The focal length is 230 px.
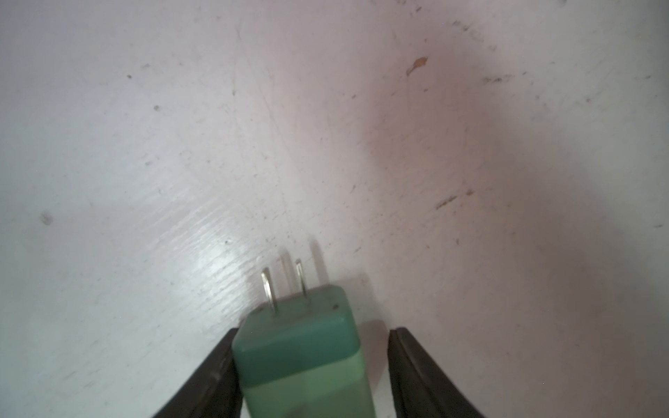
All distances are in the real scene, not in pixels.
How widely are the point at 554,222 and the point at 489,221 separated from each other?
0.098 feet

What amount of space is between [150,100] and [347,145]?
3.18 inches

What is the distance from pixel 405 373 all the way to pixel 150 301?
0.10 metres

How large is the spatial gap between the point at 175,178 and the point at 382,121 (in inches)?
3.45

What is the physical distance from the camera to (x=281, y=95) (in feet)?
0.32

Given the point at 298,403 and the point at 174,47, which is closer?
the point at 298,403

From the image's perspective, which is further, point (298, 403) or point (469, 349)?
point (469, 349)

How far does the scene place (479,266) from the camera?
101 mm

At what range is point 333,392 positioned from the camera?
7.4 centimetres

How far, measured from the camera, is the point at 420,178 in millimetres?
100

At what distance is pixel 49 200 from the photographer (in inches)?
3.65

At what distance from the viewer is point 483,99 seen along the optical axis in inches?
3.97

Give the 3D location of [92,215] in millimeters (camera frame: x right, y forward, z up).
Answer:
(-93, 93, -2)

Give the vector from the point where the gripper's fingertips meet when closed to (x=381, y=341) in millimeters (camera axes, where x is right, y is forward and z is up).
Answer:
(23, 5, -2)

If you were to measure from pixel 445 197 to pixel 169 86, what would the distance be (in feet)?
0.40

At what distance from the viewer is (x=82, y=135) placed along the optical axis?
9.3 cm

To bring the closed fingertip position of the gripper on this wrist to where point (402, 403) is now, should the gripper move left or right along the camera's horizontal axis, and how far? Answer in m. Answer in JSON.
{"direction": "right", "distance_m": 0.026}

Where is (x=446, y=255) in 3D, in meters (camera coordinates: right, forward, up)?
(0.052, 0.101, -0.019)

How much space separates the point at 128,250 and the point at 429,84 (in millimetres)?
140

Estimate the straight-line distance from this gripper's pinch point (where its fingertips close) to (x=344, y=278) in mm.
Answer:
25

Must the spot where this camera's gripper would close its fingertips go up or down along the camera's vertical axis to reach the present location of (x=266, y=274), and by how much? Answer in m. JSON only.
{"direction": "up", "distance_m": 0.025}

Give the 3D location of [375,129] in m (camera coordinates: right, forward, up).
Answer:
(0.021, 0.099, 0.031)

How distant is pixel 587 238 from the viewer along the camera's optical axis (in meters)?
0.10

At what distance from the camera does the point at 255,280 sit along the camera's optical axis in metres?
0.10

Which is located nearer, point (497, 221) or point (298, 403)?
point (298, 403)
